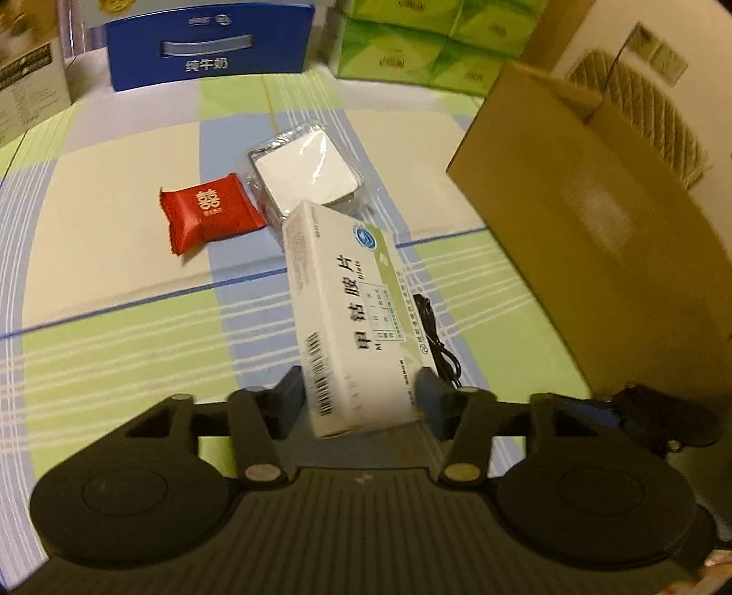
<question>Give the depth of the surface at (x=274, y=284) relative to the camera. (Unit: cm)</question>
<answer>20.4 cm</answer>
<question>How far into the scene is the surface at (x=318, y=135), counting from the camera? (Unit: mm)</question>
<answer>216 mm</answer>
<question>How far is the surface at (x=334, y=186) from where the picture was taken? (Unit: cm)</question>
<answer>21.1 cm</answer>
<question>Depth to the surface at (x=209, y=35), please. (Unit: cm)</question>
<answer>24.9 cm</answer>
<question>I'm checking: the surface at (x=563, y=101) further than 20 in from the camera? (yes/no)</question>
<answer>No</answer>
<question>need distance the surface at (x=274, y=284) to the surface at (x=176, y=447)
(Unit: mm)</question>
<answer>147 mm</answer>
